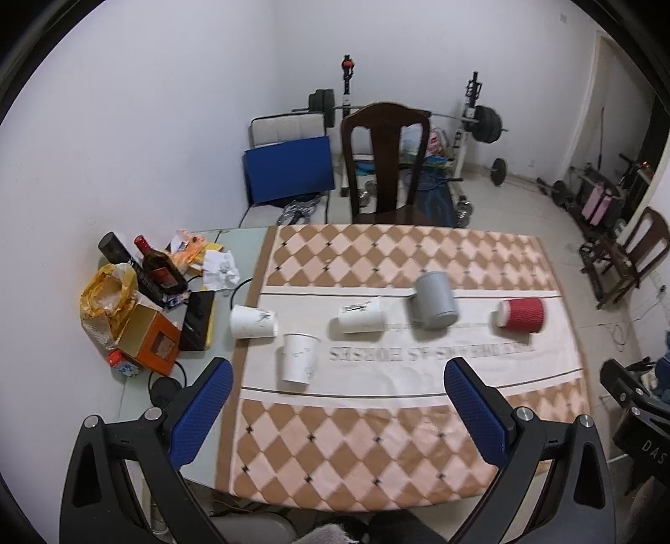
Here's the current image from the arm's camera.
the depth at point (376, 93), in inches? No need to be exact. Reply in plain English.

Maybe 65 inches.

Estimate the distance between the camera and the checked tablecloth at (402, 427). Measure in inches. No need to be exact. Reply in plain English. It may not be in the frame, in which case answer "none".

Estimated at 16 inches.

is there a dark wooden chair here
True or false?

true

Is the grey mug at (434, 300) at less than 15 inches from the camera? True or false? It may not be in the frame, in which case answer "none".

false

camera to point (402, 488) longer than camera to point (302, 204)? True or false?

false

